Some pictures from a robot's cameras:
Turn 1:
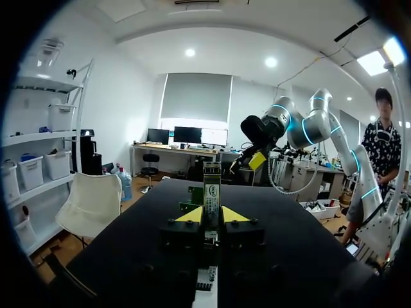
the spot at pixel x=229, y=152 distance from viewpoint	9ft.
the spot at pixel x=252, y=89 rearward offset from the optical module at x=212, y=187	9ft.
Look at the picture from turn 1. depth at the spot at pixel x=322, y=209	4ft.
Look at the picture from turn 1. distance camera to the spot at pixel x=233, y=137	10ft.
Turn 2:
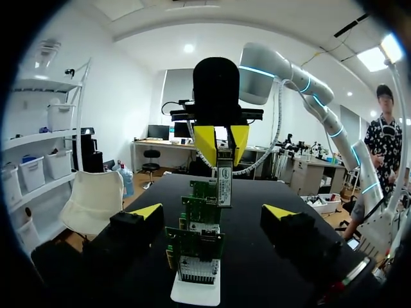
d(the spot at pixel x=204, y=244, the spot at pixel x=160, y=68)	12ft.
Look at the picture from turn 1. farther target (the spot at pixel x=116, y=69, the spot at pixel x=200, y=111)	The spot at pixel x=200, y=111.
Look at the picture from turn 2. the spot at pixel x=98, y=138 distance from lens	5ft.
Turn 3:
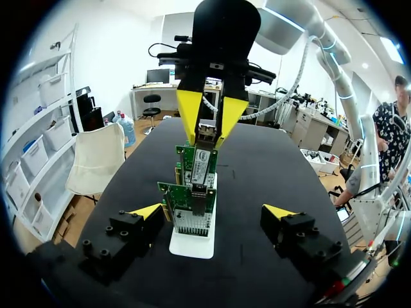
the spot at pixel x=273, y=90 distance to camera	8ft.
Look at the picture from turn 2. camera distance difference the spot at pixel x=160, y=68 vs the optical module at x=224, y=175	9ft.
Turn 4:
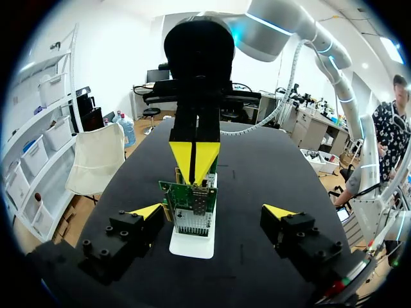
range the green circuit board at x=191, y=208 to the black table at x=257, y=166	1ft.
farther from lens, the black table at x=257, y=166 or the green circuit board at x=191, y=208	The black table.
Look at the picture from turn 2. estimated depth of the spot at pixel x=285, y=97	9ft.
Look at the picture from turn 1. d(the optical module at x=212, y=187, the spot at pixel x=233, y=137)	10ft.
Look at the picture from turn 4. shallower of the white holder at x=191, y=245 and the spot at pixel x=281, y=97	The white holder at x=191, y=245.
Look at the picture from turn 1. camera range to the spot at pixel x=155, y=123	10ft.
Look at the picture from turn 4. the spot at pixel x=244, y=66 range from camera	8ft.
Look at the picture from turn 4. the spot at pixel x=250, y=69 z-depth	8ft.
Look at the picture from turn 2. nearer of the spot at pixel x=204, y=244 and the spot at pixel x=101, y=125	The spot at pixel x=204, y=244.
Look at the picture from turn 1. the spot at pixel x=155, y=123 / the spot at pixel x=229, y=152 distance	6ft.
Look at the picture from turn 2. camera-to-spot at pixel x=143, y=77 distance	8ft.
